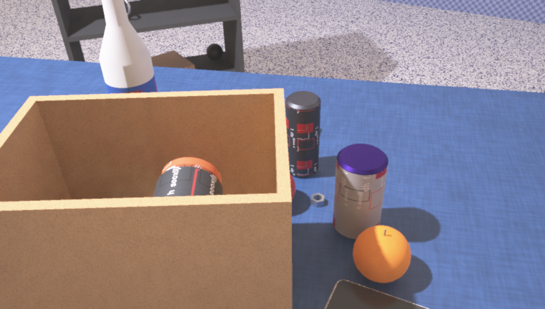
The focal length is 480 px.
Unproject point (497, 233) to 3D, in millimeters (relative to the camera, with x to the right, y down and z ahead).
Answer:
(314, 110, 675)

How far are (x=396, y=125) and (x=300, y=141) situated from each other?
25.3 centimetres

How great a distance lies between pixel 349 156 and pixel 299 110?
0.123 meters

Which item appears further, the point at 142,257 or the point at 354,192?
the point at 354,192

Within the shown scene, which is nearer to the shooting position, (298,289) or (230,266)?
(230,266)

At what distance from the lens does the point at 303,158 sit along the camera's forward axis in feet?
2.485

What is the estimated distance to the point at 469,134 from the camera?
871 millimetres

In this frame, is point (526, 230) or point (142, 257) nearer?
point (142, 257)

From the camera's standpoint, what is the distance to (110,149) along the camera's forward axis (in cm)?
60.6

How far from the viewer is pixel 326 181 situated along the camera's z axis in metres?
0.775

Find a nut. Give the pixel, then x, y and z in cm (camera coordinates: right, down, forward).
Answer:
(319, 201), at (7.0, 7.0, 72.3)

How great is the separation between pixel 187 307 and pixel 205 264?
0.069m

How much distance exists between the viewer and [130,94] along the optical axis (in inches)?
22.40

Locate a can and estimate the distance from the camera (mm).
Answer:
(303,132), 730 mm

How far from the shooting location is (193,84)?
1.055m

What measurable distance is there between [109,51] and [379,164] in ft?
1.374

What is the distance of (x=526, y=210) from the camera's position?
709 mm

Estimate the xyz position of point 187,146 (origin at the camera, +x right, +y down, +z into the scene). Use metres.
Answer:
(-0.106, -0.010, 0.605)

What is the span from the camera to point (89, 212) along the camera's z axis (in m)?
0.414
